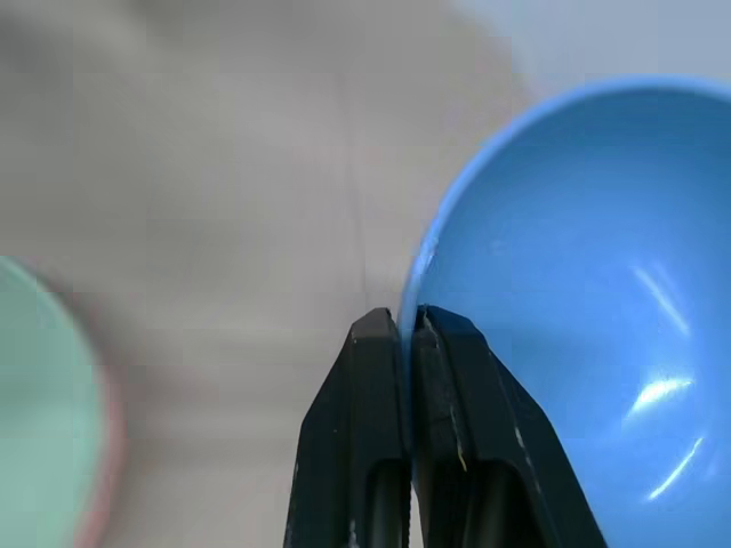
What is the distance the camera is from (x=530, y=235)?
0.387ft

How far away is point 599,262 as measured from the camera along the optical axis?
0.125 metres

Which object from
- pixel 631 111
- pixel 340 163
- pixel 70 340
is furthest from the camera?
pixel 340 163

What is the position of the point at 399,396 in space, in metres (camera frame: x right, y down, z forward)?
(0.006, 0.018, 0.066)

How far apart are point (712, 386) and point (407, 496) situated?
0.121m

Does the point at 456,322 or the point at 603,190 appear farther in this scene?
the point at 603,190

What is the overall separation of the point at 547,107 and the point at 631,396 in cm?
9.1

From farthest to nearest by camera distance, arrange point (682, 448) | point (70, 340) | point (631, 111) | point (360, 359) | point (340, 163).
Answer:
1. point (340, 163)
2. point (70, 340)
3. point (682, 448)
4. point (631, 111)
5. point (360, 359)

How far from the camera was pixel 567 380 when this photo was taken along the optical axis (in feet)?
0.420

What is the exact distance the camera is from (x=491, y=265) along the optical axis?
11.6 centimetres

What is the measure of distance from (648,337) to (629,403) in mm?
20

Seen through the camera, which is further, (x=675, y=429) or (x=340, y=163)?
(x=340, y=163)

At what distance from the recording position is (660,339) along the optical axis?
13.2 centimetres

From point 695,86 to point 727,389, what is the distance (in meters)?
0.090

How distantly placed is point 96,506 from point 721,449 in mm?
217

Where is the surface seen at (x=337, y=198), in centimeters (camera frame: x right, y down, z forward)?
(-1.6, -5.7, 33.9)

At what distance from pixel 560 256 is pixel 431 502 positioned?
8.2 cm

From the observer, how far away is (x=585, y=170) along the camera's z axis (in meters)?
0.114

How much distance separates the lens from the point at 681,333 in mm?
133

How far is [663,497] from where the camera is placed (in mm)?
128

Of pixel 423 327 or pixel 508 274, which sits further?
pixel 508 274

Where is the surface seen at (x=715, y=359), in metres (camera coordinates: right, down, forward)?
(0.106, 0.025, 0.131)

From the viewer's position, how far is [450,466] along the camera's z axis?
0.061 metres
